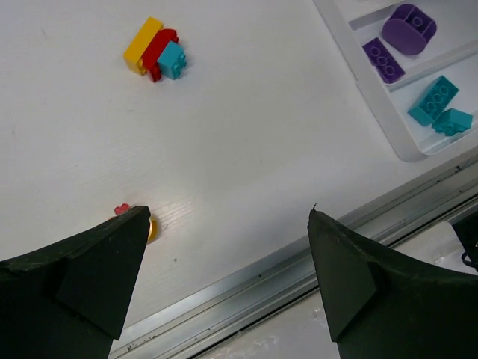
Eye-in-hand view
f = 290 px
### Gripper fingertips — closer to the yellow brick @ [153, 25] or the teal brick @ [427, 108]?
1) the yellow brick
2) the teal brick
1

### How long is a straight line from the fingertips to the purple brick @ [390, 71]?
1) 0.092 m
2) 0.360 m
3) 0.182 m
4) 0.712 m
2

